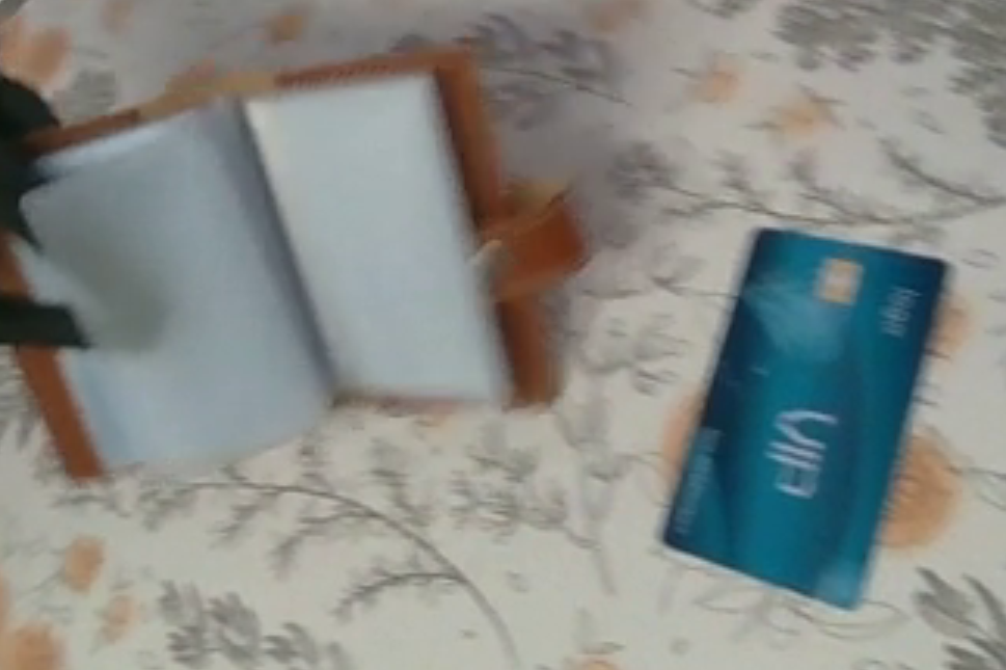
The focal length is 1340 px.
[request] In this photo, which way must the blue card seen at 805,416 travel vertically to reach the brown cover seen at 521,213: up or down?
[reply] up
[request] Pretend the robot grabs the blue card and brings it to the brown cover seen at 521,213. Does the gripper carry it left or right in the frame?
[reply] left
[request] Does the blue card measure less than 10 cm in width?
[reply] yep
